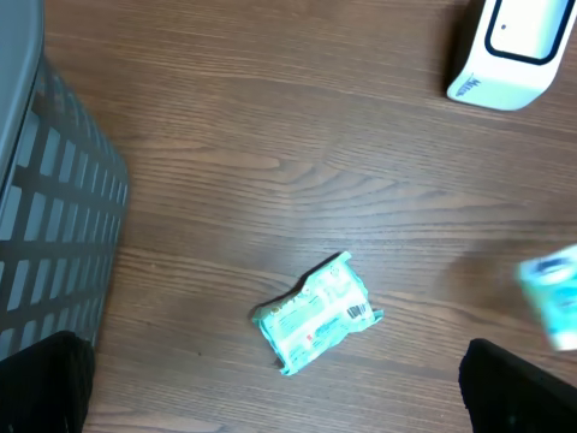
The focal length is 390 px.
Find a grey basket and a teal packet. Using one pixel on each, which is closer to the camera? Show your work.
Grey basket: at (40, 214), depth ≈ 20.7 cm
Teal packet: at (304, 322), depth ≈ 38.3 cm
Comparison: 20.7 < 38.3
Closer: grey basket
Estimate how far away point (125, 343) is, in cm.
40.3
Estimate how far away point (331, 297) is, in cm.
39.1
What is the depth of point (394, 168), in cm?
43.2
